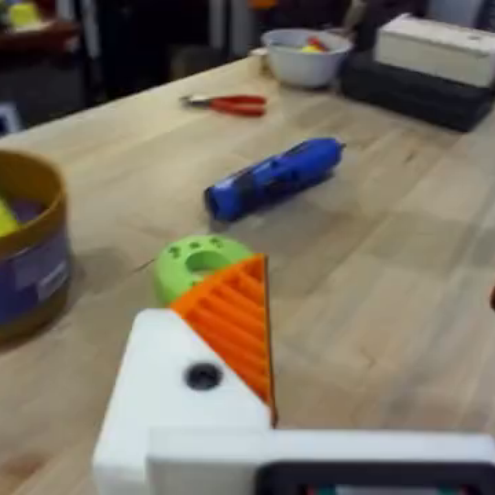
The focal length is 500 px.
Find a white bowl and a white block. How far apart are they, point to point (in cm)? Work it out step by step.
White bowl: at (304, 69), depth ≈ 83.4 cm
White block: at (451, 52), depth ≈ 76.8 cm
Difference in the image plane ≈ 22.1 cm
Depth difference = 83.4 - 76.8 = 6.6 cm
Total distance = √(difference in the image plane² + depth difference²) = √(22.1² + 6.6²) = 23.1 cm
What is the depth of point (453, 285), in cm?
46.6
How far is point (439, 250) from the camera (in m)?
0.510
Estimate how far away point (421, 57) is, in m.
0.795
